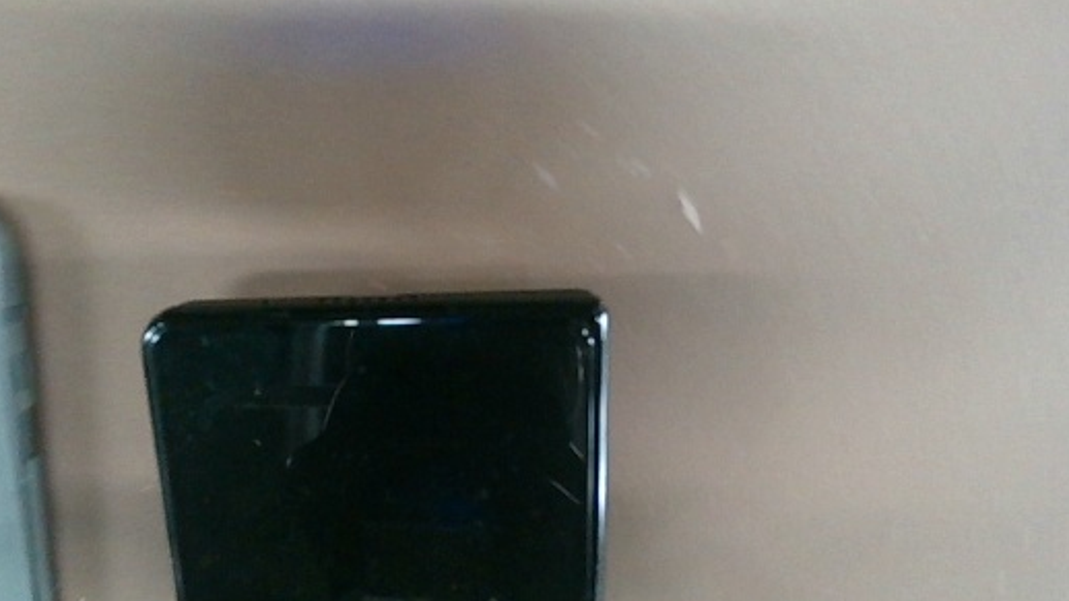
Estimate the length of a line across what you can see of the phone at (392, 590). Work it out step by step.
Physical size: about 7.0 cm
Edges: (180, 596), (597, 585)
Size in pixels = sqrt((597 - 180)^2 + (596 - 585)^2) = 417 px
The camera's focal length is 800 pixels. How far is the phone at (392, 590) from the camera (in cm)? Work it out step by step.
Depth = focal length * physical size / size in pixels = 800 * 7.0 / 417 = 13.4 cm
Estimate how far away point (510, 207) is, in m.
0.14
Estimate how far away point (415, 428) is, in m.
0.12
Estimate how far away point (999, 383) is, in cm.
15.8
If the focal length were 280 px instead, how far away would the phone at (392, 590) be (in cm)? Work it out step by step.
Depth = focal length * physical size / size in pixels = 280 * 7.0 / 417 = 4.7 cm
